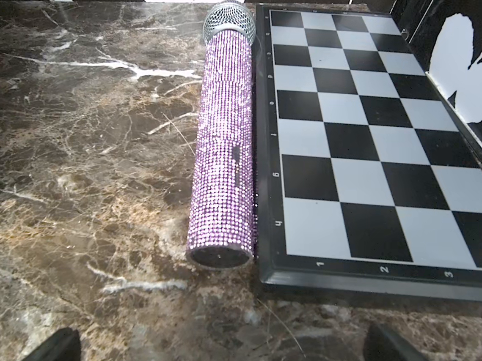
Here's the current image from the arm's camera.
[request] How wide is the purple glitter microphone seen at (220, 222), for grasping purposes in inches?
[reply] 1.4in
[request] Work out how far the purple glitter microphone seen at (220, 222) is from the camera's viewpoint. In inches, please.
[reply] 5.8in
